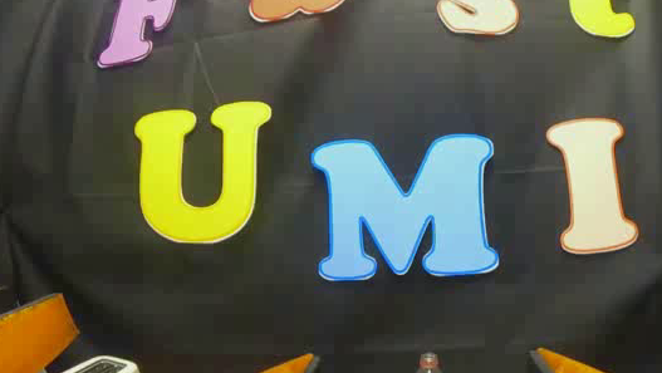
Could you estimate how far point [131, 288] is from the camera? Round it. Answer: 31 inches
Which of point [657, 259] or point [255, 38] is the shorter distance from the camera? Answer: Point [657, 259]
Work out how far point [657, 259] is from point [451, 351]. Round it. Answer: 19 inches
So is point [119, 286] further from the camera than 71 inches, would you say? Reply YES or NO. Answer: NO
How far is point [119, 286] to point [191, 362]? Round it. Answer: 10 inches
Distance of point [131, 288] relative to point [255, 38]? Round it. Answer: 26 inches
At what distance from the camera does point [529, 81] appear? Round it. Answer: 29 inches
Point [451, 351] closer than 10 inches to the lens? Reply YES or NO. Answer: NO
